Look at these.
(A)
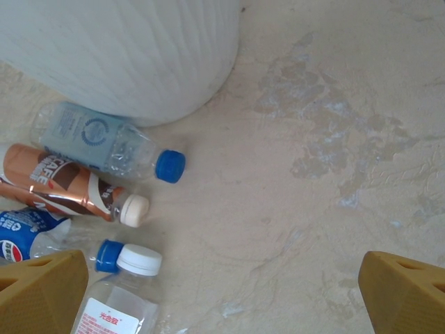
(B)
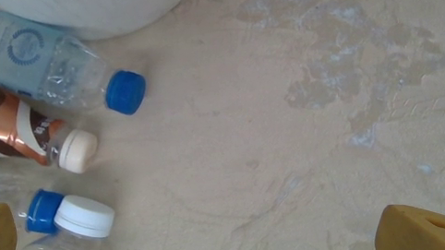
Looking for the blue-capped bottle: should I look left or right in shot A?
Left.
